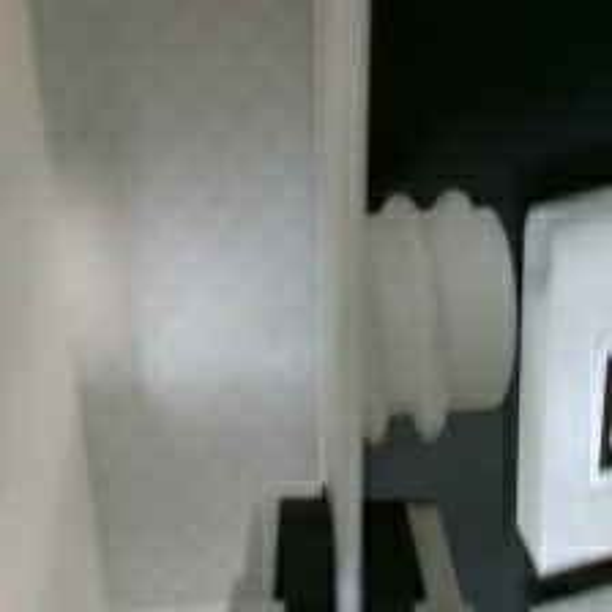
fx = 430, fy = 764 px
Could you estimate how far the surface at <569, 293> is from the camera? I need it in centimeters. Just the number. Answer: 9.9
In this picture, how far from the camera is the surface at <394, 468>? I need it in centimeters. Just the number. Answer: 11.9
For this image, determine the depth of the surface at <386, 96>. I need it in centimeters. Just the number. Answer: 9.8
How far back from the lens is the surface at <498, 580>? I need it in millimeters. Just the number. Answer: 130
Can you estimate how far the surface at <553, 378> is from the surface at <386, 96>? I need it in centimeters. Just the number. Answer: 5.4
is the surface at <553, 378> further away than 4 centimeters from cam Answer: Yes.
